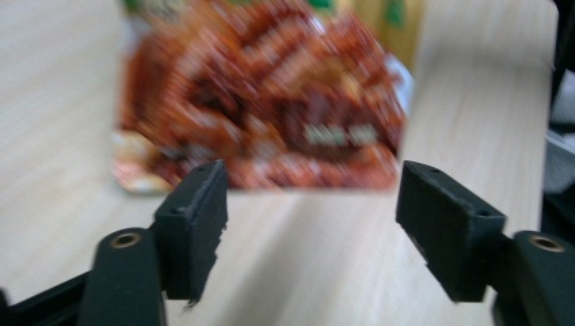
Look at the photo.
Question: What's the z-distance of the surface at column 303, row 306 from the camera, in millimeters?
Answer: Its depth is about 142 millimeters.

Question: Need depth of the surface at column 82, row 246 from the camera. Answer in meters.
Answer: It's 0.141 meters away.

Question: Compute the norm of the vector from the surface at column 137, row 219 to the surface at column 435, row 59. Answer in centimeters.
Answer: Around 26.2 centimeters, point to point.

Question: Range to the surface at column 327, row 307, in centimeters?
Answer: Around 14.4 centimeters.

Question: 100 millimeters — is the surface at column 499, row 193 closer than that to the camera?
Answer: No

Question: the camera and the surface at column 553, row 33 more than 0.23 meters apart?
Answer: Yes

